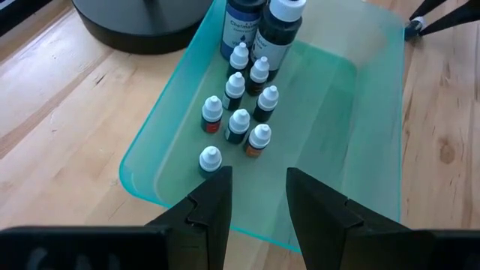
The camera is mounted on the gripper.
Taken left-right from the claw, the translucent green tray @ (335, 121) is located 9.3 cm right.
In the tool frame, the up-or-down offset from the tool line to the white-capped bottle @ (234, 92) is 1.8 cm up.
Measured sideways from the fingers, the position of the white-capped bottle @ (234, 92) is 1.7 cm left.
